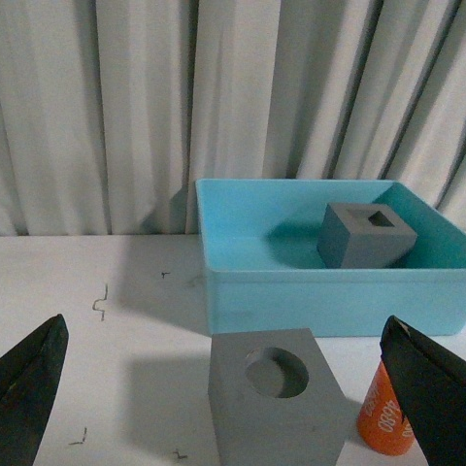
> What's the distance from the claw tips to the square-recess cube @ (361, 235)? In cm, please.
43.8 cm.
> How far to the left or right of where the gripper is pointing is the blue box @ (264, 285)? In cm, please.
Right 7.6 cm.
> How much approach distance remains between the fingertips and the blue box? In cm, please.
23.9 cm.
